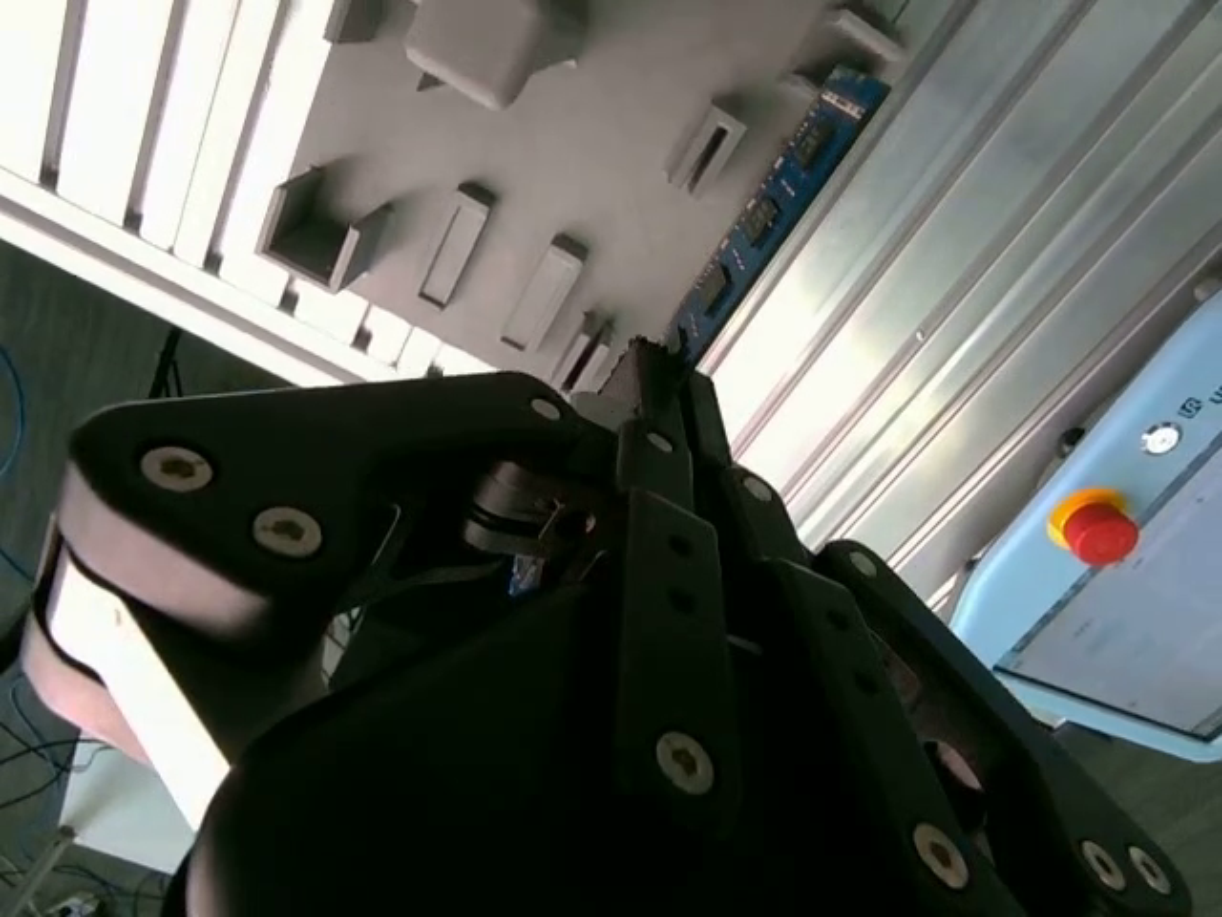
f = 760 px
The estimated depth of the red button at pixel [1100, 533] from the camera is 35 centimeters.
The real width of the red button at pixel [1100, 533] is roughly 3 centimeters.
